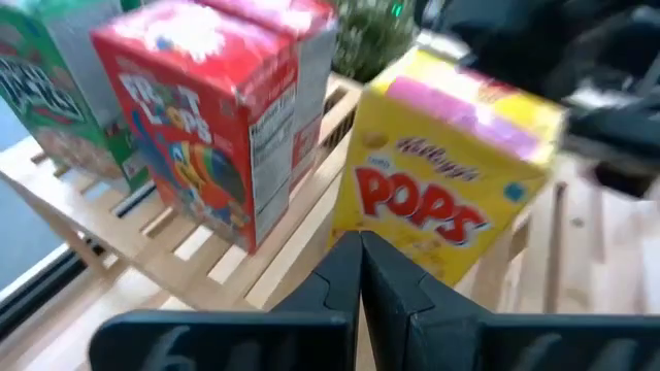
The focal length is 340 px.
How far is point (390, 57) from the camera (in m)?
0.41
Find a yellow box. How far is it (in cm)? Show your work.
Position in the image: (452, 148)
Edge pixels: (352, 137), (528, 200)
Size in pixels = sqrt((528 - 352)^2 + (200 - 137)^2) = 187 px
True size: about 7.1 cm
Distance = focal length * true size / size in pixels = 340 * 7.1 / 187 = 12.9 cm
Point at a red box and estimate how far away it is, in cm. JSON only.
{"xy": [202, 68], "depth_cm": 12.0}
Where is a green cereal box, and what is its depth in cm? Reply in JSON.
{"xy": [56, 91], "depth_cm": 16.6}
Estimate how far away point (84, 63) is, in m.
0.15
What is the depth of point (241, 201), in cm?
16.6
